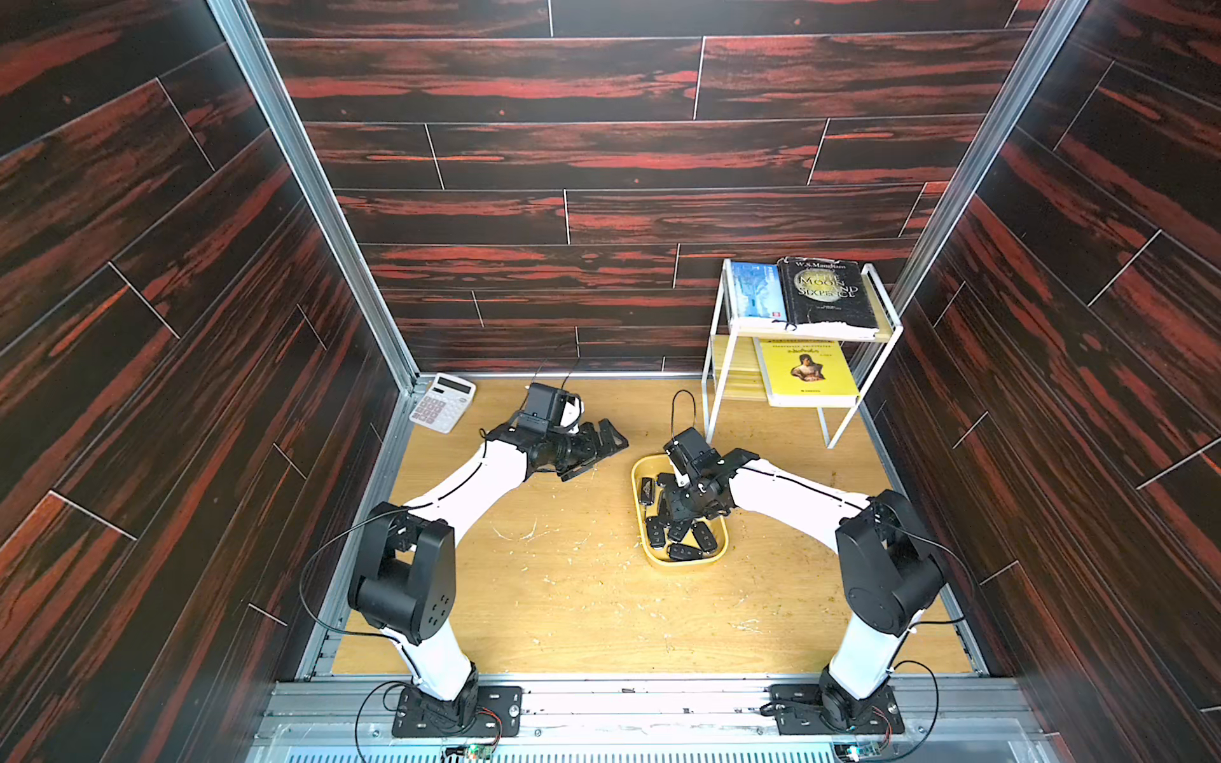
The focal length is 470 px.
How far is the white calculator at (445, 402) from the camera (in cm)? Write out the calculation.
Opposite edges: (429, 428), (461, 377)
Actual size ~ 14.8 cm
Apparent size = sqrt((461 - 429)**2 + (428 - 377)**2) = 60 px
Distance = focal length * actual size / apparent size = 470 * 14.8 / 60 = 115.9 cm
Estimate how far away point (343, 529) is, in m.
0.978
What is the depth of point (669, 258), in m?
0.984
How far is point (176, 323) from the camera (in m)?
0.597
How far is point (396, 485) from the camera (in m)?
1.035
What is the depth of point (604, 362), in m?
1.246
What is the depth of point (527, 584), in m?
0.894
